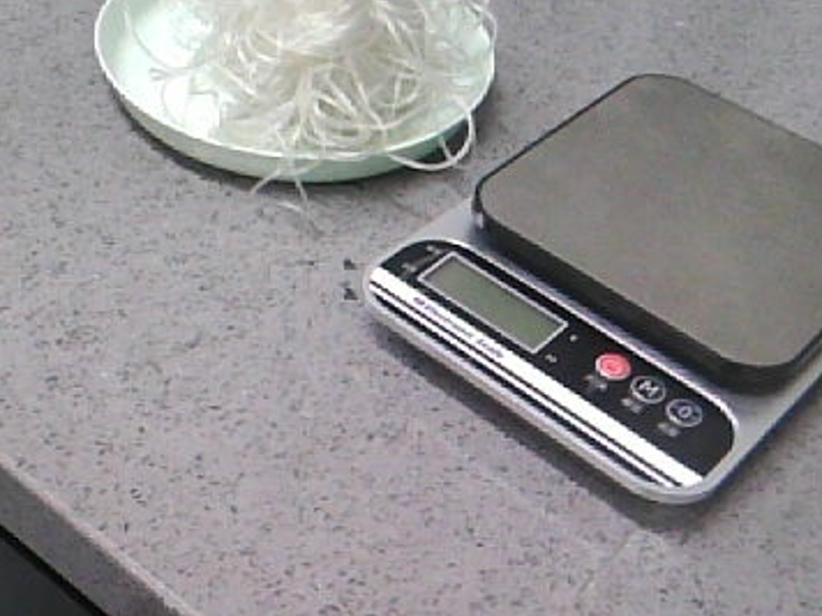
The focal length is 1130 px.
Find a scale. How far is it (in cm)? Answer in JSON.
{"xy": [649, 282], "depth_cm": 41.0}
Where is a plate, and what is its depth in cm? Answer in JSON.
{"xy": [142, 28], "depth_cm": 54.0}
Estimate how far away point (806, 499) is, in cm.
39.6
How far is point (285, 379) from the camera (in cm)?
41.4
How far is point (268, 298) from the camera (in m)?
0.441
